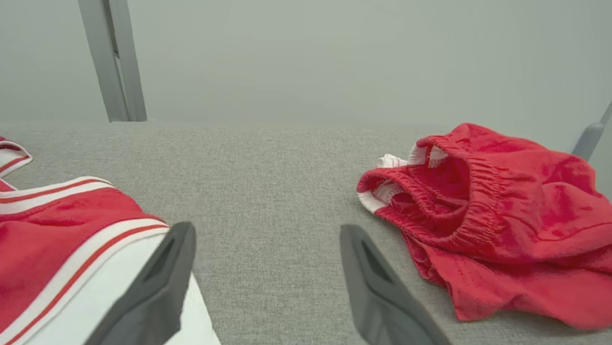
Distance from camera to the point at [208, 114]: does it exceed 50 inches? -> No.
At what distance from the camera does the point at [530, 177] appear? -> It's 23 centimeters away.
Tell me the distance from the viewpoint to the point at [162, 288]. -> 8 centimeters, roughly.
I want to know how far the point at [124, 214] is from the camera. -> Depth: 21 centimeters.
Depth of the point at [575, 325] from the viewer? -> I'd estimate 21 centimeters.
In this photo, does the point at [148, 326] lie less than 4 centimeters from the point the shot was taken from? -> No.
